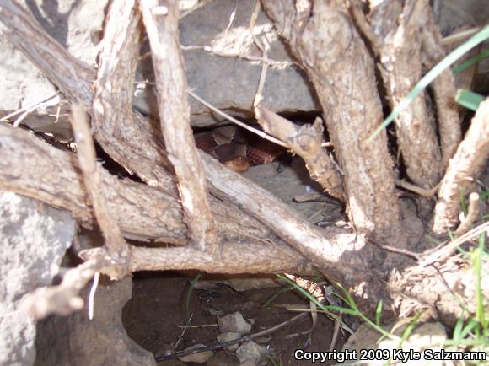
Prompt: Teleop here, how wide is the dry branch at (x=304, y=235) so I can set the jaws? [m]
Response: I'd say 0.026 m.

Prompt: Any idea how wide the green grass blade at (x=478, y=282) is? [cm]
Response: Around 0.4 cm, I'd say.

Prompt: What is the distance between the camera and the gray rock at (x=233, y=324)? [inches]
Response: I'd say 31.9 in.

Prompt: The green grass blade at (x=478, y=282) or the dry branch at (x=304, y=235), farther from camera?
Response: The dry branch is the farther one.

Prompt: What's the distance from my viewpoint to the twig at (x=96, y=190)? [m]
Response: That's 0.561 m.

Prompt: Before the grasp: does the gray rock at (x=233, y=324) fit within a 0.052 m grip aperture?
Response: Yes

